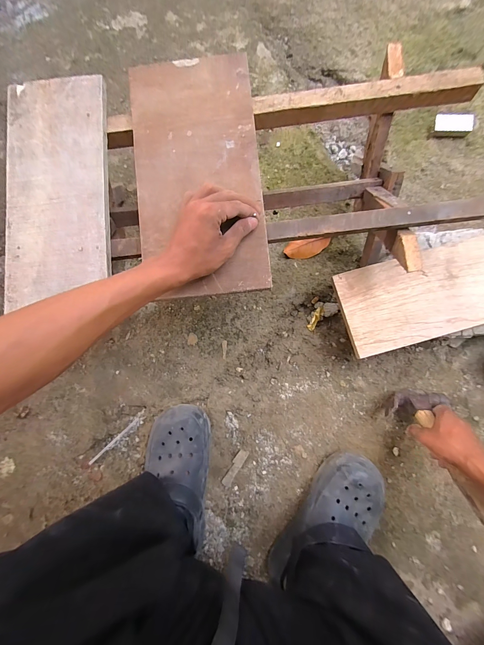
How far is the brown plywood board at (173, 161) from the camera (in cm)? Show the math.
Edges: (184, 60), (210, 295)
Real size ≈ 33.1 cm
Size in the image = √((210 − 184)² + (295 − 60)²) = 236 px
Focal length ≈ 280 px
Distance from the camera = focal length × real size / size in the image = 280 × 33.1 / 236 = 39.3 cm
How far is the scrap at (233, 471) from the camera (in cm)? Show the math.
Edges: (245, 450), (224, 486)
Real size ≈ 8.0 cm
Size in the image = √((245 − 224)² + (486 − 450)²) = 42 px
Distance from the camera = focal length × real size / size in the image = 280 × 8.0 / 42 = 53.3 cm
